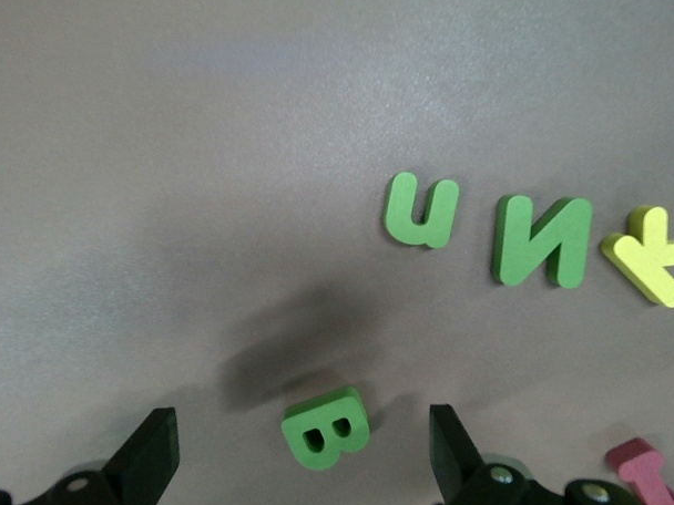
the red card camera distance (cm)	no red card in this image
pixel of the pink letter	(647, 475)
deeper object, the surface at (558, 428) vs the surface at (625, 11)	surface at (558, 428)
